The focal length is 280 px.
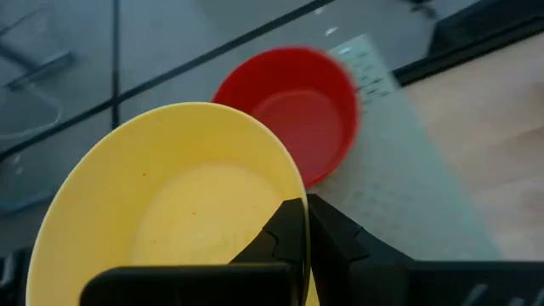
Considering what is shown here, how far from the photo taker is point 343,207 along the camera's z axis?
0.710 feet

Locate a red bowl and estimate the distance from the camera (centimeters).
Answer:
(297, 101), 25.9 centimeters

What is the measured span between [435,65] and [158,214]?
0.379 meters

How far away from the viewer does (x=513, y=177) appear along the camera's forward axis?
0.991 ft

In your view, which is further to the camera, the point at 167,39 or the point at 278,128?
the point at 167,39

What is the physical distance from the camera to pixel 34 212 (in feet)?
5.492

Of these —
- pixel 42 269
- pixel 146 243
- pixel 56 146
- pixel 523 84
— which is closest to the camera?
pixel 42 269

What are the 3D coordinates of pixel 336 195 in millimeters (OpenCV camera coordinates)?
(50, 32, 221)

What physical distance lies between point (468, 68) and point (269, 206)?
365mm

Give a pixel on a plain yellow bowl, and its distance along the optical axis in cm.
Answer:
(170, 195), 15.2 cm

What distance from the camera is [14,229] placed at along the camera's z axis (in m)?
1.677

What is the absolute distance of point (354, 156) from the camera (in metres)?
0.227

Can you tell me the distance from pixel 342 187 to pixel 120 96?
1.975m

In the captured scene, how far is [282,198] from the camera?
0.438ft

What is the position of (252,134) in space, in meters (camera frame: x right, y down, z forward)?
(-0.009, -0.009, 0.122)

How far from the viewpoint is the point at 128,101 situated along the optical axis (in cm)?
178.7

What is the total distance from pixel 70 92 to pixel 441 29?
238.6 cm

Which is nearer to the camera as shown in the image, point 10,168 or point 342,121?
point 342,121

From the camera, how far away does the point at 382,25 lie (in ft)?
4.652
